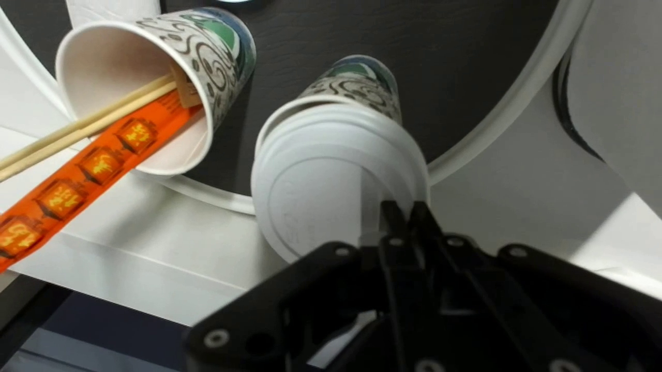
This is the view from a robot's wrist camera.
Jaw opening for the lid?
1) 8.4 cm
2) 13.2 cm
1) 8.4 cm
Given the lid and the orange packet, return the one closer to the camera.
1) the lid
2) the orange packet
1) the lid
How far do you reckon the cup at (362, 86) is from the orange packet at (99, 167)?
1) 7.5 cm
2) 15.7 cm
2) 15.7 cm
